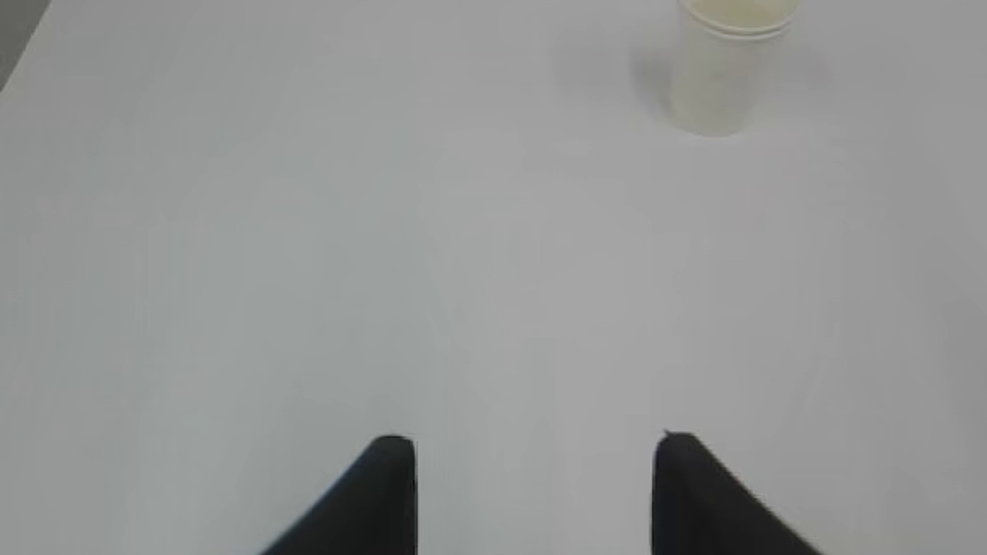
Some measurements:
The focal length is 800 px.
Q1. how far is the paper cup at (739, 5) off the gripper centerline, left or right, in centimetres? Format: JSON Use signs: + is right.
A1. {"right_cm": 12.7}

Q2. For the paper cup at (739, 5), give the up-or-down offset from the gripper's boresight in the wrist image. Measure in centimetres. Format: JSON Count up as positive.
A2. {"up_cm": 5.5}

Q3. How far ahead of the fingertips is the paper cup at (739, 5), measured along the gripper's pointing direction, in centimetres? Format: JSON
A3. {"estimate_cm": 41.2}

